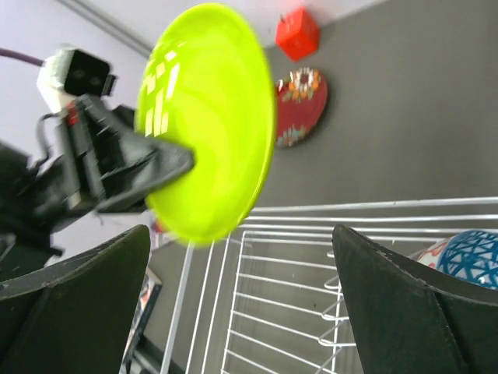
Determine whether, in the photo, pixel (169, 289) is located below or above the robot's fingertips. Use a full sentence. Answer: Pixel (169, 289) appears below the robot's fingertips in the photo.
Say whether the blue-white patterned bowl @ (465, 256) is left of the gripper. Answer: no
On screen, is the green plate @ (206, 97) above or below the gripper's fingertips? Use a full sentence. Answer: In the picture, the green plate @ (206, 97) is above the gripper's fingertips.
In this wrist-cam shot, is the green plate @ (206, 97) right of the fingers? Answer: no
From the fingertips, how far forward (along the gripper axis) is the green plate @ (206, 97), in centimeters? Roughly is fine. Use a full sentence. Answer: Looking down the gripper's axis, the fingertips are behind the green plate @ (206, 97) by 10 centimeters.
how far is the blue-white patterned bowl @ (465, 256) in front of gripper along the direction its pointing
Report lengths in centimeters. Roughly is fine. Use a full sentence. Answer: The blue-white patterned bowl @ (465, 256) lies ahead of the gripper tips, along the gripper axis, by 4 centimeters.
